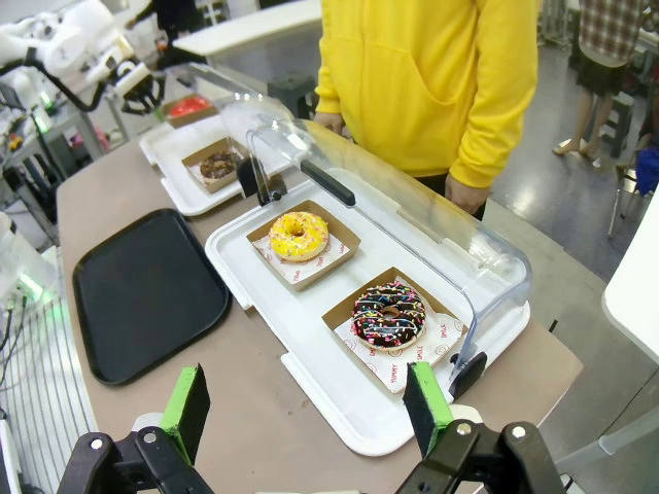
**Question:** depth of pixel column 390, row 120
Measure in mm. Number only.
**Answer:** 619

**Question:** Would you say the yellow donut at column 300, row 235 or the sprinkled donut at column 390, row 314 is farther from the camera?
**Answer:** yellow donut

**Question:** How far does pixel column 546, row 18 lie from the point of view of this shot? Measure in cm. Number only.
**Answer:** 322.3

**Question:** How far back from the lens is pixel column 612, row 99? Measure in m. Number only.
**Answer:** 1.685

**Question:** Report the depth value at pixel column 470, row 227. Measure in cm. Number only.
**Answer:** 37.7

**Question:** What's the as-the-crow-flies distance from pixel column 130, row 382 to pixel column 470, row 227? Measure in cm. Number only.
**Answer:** 50.4

